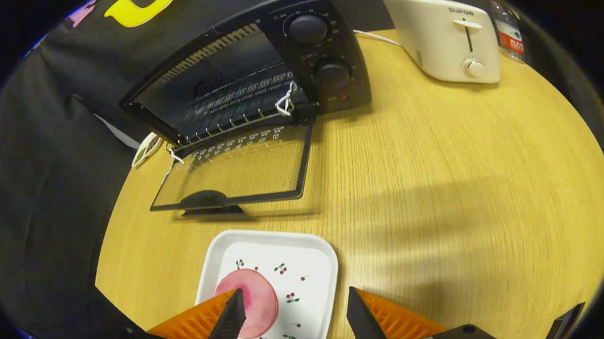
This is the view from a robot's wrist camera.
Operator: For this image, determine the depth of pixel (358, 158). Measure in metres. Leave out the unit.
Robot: 0.223
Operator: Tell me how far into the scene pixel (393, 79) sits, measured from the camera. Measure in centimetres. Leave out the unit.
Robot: 28.9
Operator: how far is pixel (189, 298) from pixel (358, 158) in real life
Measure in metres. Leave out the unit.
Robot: 0.272
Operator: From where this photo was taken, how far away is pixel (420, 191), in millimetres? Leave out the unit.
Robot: 175
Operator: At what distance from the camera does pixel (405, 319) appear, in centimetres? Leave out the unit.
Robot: 7.7
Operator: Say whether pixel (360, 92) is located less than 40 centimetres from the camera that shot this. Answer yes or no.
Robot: yes
